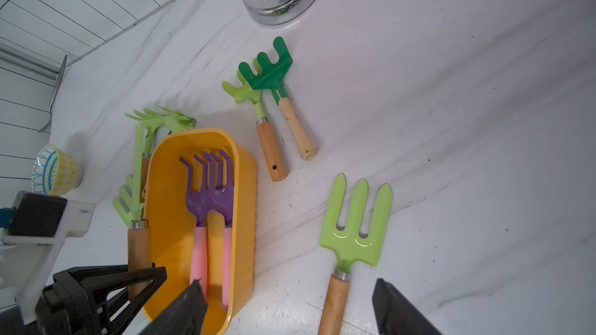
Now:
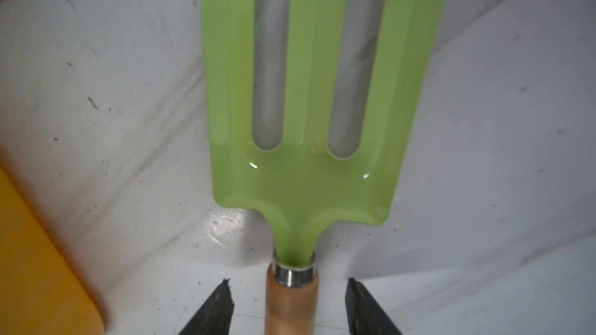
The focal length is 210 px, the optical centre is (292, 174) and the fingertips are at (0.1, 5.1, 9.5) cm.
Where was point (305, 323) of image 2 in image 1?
[341, 296]
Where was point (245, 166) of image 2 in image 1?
[331, 233]
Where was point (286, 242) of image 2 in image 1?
[341, 263]
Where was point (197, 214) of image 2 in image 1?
[309, 248]
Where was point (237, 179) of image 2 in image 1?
[328, 237]
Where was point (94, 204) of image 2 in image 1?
[274, 236]
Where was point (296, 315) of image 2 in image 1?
[339, 290]
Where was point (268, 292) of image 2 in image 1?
[330, 283]
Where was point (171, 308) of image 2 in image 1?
[281, 292]
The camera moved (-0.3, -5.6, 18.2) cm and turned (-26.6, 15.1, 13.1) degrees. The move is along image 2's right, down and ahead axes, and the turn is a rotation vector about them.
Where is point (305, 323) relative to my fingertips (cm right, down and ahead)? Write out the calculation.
Match in image 1: (341, 296)
Lens distortion: small
With the camera's turn undone = (341, 296) rotated by (26.6, -15.1, -13.1) degrees = (294, 180)
Shift in y = 180 - 323 = -143 px
Pixels from centre = 180 - 174 = 6 px
Depth = (focal length * move down - pixels from centre * move ahead) / shift = (210 * (-5.6) - 6 * 18.2) / (-143) = (-1176 - 109.2) / (-143) = -1285.2 / (-143) = 9.0 cm
Right of the camera ~ 0.6 cm
Down from the camera ~ 6.0 cm
From the fingertips = (right, down, depth) - fingertips = (0.6, 6.0, 9.0) - (0.1, 5.1, 9.5) = (0.5, 0.9, -0.5) cm
Between the fingers? yes
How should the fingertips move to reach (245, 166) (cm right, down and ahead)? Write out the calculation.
Match in image 1: (331, 233)
Lens distortion: small, but non-square pixels can throw off triangulation
Estimated depth ~ 7.6 cm
Right of the camera = (x - centre x) * depth / focal length = (245 - 292) * 7.6 / 210 = -1.7 cm
Down from the camera = (y - centre y) * depth / focal length = (166 - 174) * 7.6 / 210 = -0.3 cm
From the fingertips = (right, down, depth) - fingertips = (-1.7, -0.3, 7.6) - (0.1, 5.1, 9.5) = (-1.8, -5.4, -1.9) cm
Between the fingers? no
